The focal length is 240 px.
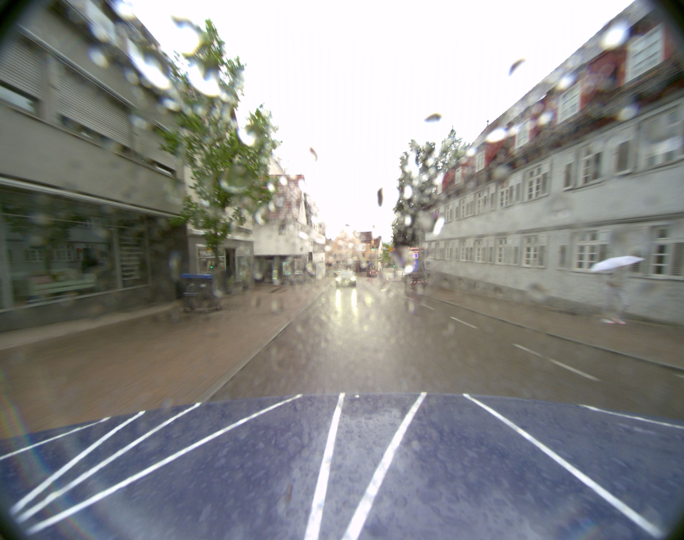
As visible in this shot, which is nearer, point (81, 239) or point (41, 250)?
point (41, 250)

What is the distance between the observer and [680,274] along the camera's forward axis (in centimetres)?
584

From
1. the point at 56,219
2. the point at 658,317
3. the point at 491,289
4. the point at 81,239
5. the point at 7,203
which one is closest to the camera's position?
the point at 7,203

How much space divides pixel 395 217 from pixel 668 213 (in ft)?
84.7

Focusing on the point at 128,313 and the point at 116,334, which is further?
the point at 128,313

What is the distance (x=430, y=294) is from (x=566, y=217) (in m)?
8.40

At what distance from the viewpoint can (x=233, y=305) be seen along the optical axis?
34.0ft

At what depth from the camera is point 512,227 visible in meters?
11.5

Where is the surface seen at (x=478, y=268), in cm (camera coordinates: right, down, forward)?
(823, -23, 1461)

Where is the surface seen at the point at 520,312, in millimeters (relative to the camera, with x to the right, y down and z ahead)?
(6818, 1514, 9228)

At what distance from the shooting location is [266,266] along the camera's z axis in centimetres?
2392

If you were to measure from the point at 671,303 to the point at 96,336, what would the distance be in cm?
1416

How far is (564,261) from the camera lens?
8.87 metres

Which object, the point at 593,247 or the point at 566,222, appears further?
the point at 566,222

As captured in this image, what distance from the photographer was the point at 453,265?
1796cm

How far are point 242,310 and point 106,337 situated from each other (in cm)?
407

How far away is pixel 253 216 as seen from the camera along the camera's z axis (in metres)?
9.18

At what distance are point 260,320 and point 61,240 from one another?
6.55 meters

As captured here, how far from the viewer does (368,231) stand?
77.1 meters

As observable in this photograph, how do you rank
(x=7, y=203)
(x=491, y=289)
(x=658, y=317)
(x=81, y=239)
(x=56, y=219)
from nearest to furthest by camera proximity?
(x=7, y=203), (x=658, y=317), (x=56, y=219), (x=81, y=239), (x=491, y=289)

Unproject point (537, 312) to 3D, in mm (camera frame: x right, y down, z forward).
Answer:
(8323, 1705, 10292)

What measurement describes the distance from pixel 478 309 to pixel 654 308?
4535mm

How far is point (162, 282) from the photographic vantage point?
9667mm
